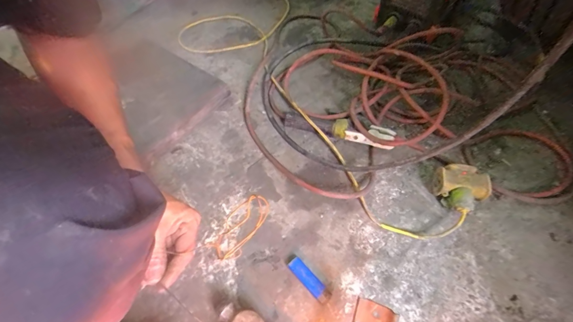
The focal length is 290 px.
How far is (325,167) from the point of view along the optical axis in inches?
22.43

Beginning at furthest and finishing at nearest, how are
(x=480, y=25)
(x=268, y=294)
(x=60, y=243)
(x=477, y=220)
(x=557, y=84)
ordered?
(x=480, y=25) > (x=557, y=84) > (x=477, y=220) > (x=268, y=294) > (x=60, y=243)

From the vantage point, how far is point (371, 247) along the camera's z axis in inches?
19.15

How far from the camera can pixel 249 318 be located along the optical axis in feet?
1.321

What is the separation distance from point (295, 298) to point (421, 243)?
233 mm

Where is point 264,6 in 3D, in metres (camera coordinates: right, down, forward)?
(-0.066, -0.477, 0.913)

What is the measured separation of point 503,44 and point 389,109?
433 millimetres

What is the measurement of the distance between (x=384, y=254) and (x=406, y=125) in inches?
11.79

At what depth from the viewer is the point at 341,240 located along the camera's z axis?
493 millimetres

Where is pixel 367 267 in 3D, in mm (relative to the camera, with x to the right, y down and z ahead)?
(133, 175, 468)

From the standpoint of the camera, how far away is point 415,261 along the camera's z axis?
0.474 metres

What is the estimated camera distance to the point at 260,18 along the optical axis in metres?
0.897

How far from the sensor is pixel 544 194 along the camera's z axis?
21.06 inches

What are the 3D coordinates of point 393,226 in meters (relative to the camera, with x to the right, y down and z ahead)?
(0.189, 0.116, 0.505)

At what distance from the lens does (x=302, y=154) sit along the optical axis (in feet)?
1.935

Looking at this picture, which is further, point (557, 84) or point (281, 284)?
point (557, 84)

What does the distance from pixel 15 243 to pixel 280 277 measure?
1.287 ft

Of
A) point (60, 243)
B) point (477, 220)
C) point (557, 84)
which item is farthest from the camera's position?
point (557, 84)

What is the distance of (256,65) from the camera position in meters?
0.748

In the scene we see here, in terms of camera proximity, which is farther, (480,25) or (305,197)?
(480,25)

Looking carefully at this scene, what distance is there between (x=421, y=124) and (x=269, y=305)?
47.8 centimetres

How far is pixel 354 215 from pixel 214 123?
1.171 ft

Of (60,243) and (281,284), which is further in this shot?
(281,284)
